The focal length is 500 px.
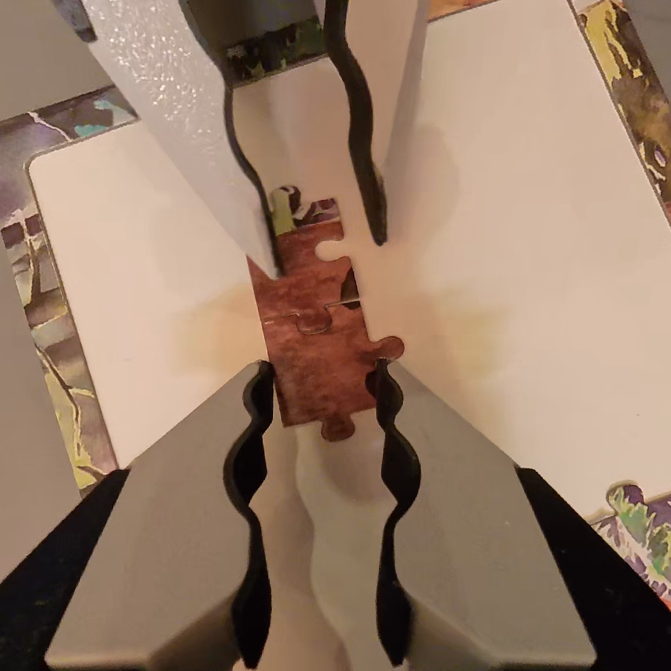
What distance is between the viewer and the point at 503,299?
16.0 centimetres

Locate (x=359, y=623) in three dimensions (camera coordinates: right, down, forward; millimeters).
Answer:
(7, 85, 131)

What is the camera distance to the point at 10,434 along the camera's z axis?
0.483 ft

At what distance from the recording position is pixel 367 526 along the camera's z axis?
139 mm

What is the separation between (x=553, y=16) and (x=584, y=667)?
19.9 centimetres

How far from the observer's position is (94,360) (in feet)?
0.505

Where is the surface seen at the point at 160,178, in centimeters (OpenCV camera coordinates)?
(-5.7, -4.7, 17.2)

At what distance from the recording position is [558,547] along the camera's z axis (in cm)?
7.5

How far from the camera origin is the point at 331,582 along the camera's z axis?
134 mm

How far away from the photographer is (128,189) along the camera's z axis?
170 mm

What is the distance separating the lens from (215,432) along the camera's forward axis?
10.3 cm

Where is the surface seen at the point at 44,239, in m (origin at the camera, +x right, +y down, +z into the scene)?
(-0.093, -0.028, 0.165)

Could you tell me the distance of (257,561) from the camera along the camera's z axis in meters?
0.071
